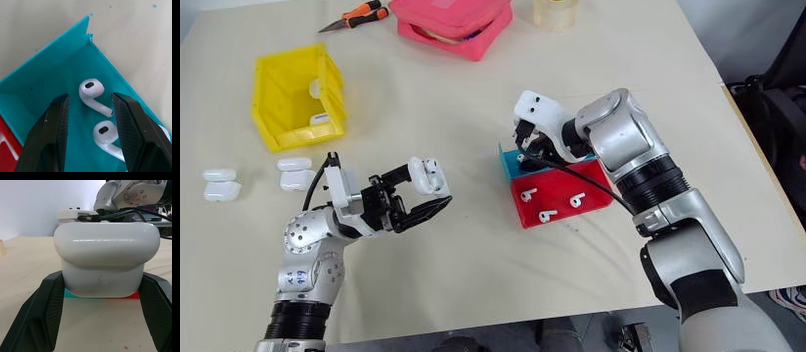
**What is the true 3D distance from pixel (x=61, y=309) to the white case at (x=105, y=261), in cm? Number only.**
3.9

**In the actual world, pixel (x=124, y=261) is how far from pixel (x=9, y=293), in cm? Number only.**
31.1

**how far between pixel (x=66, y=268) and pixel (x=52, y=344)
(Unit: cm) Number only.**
4.0

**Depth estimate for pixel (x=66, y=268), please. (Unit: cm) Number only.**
8.3

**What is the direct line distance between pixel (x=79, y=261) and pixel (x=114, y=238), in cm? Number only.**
2.1

